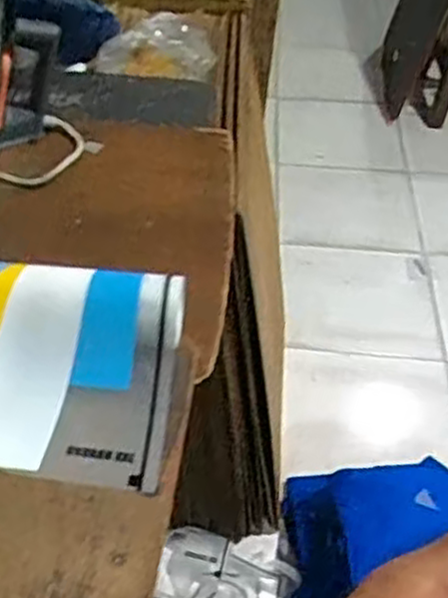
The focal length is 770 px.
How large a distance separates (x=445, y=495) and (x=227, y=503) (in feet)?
1.336

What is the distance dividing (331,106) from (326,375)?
1.283 meters

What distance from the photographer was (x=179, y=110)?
123.5 cm

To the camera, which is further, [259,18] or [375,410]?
[375,410]

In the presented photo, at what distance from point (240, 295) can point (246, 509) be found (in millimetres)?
556

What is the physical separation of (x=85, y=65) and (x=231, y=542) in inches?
36.45

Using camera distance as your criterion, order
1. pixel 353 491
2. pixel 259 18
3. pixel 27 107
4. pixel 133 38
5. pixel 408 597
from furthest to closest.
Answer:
pixel 259 18 > pixel 353 491 > pixel 133 38 > pixel 27 107 > pixel 408 597

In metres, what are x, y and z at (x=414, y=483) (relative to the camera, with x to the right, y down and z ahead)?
(0.358, 0.354, 1.500)

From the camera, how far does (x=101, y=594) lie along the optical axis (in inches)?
23.31

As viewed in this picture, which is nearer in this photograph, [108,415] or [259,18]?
[108,415]

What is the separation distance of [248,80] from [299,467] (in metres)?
0.849

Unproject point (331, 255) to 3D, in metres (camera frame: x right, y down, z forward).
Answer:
(0.296, -0.119, 2.232)

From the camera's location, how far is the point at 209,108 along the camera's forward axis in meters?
1.239

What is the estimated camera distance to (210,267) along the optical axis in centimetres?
97.9

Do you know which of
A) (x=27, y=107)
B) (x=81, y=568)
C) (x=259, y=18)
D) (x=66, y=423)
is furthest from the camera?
(x=259, y=18)

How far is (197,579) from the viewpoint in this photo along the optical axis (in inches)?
56.40

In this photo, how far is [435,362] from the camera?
6.422 feet

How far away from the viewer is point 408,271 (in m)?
2.184

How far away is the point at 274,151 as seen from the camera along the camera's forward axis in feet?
8.585

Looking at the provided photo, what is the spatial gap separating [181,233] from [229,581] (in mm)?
778

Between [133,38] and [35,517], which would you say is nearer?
[35,517]

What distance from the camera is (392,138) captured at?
2669 mm

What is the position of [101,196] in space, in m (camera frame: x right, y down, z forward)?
(-0.156, -0.129, 0.968)
